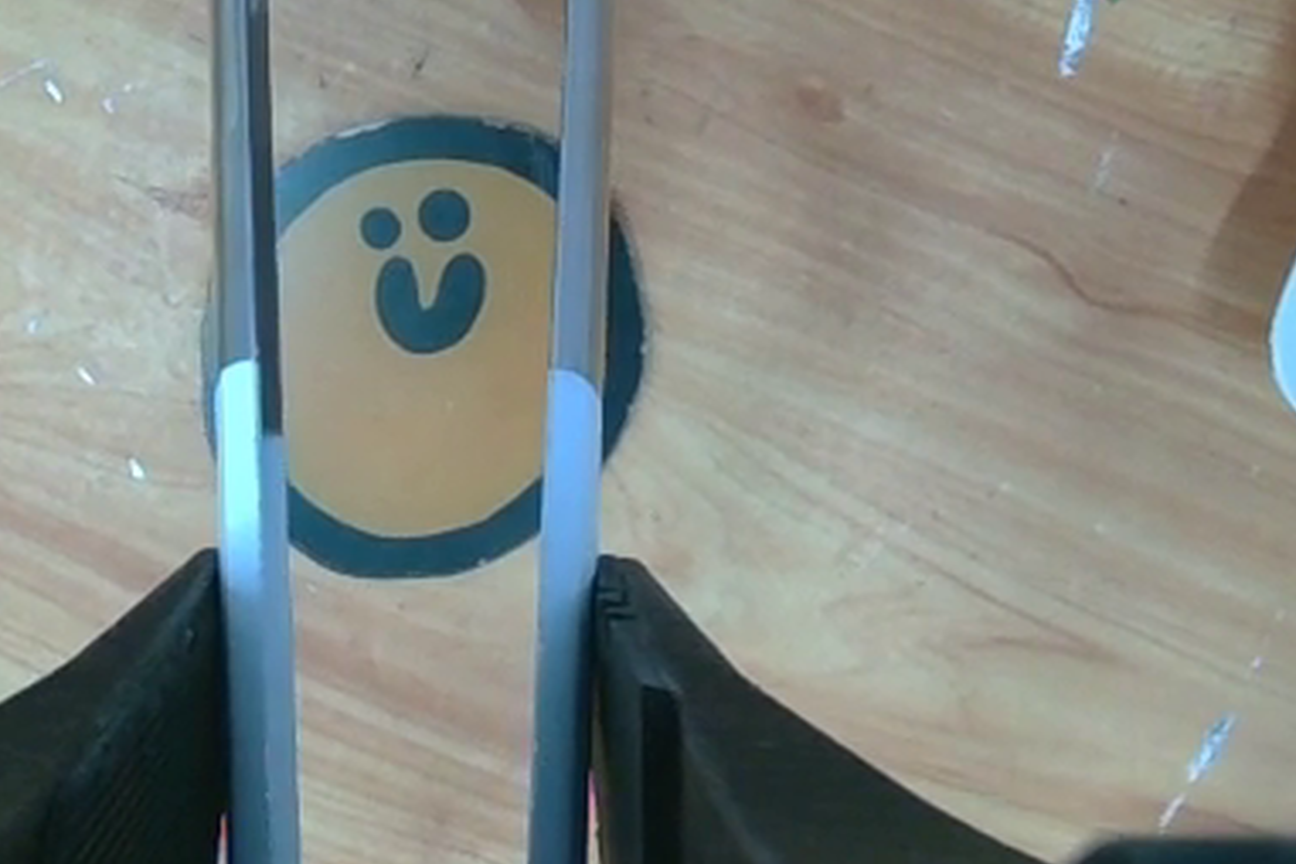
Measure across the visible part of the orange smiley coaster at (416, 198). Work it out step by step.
True span ≈ 8.8 cm
Edges: (416, 117), (416, 576)
Span in the image = 576 − 117 = 459 px
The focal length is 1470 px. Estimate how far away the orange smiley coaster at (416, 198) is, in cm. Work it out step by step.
Depth = focal length × true span ÷ span in the image = 1470 × 8.8 ÷ 459 = 28.2 cm
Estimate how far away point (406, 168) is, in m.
0.270
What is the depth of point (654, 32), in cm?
26.0
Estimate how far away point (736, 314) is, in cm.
27.0
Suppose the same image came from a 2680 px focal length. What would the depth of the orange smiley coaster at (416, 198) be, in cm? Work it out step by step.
Depth = focal length × true span ÷ span in the image = 2680 × 8.8 ÷ 459 = 51.4 cm
